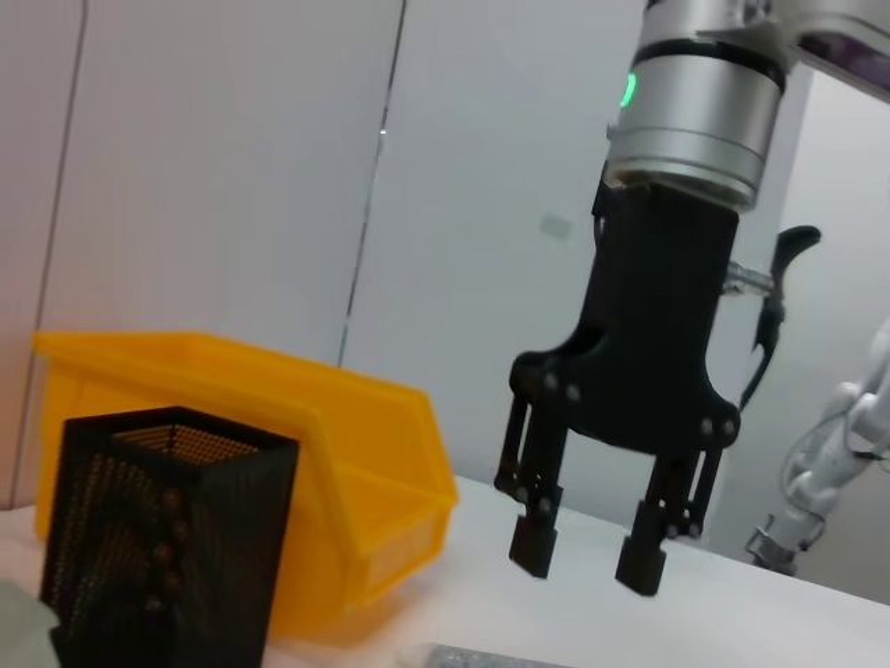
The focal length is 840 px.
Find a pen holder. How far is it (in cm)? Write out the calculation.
Pixel: (155, 544)
Opposite edges: (50, 527), (280, 560)
Span in the image = √((280 - 50)² + (560 - 527)²) = 232 px
Real span ≈ 9.7 cm
Distance from the camera = focal length × real span / span in the image = 840 × 9.7 / 232 = 35.1 cm
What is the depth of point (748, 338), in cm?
80.4
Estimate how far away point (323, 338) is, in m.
0.862
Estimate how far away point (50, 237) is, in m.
0.521
